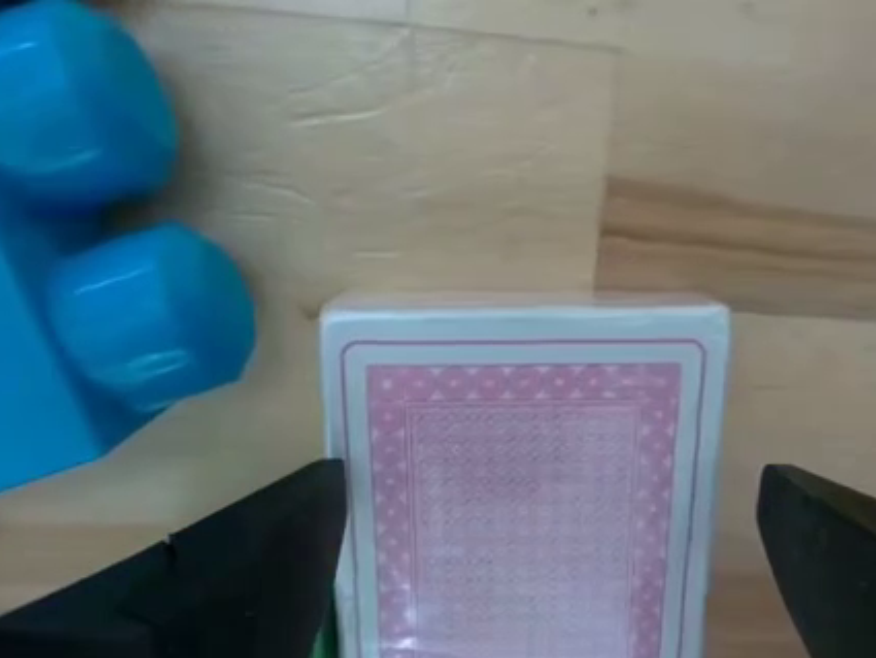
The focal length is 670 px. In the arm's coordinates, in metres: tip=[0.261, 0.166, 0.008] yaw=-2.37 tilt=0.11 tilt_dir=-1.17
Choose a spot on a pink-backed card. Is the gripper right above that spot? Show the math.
Pink-backed card: pixel (526, 413)
Going straight down, the gripper lands at: (553, 476)
Offset right in the image ≈ -0.004 m
Offset up in the image ≈ 0.011 m
Image right, in the arm's axes = (cos(yaw), sin(yaw)) = (cos(-2.37), sin(-2.37)) = (-0.717, -0.697)
Image up, in the arm's axes = (-sin(yaw), cos(yaw)) = (0.697, -0.717)
Move = offset right × image right + offset up × image up = -0.004 × (-0.717, -0.697) + 0.011 × (0.697, -0.717) = (0.011, -0.005) m
Goal = tip + move = (0.261, 0.166) + (0.011, -0.005) = (0.272, 0.161) m
Distance to move = √(0.011² + (-0.005)²) = 0.012 m
Lined up (within 0.02 m)? 0.012 < 0.02, so yes
